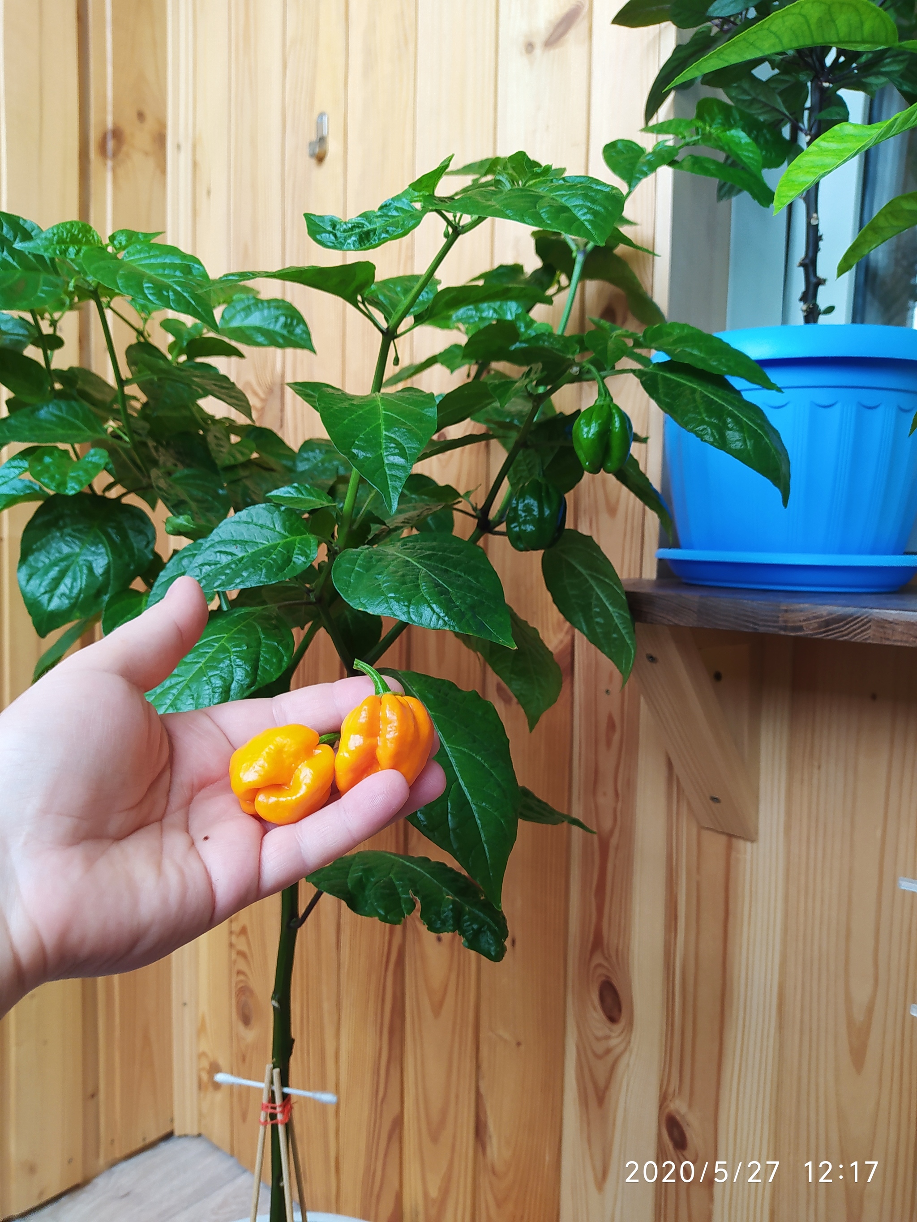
<question>Estimate the distance from the camera to the green leaf near <469, 781>. [mm] Use a full sentence.</question>
<answer>The camera is separated from the green leaf near <469, 781> by 528 mm.</answer>
<question>Is the green unripe pepper pod near <536, 516> in excess of 1000 mm from the lens? (Y/N)</question>
<answer>N</answer>
<question>Where along the depth axis is point <337, 701>, counting from the camera (mm)? Tell me briefly.</question>
<answer>The distance from the camera to point <337, 701> is 598 mm.</answer>
<question>Is the separation between point <838, 473> and the camera under 1500 mm? (Y/N)</question>
<answer>Y</answer>
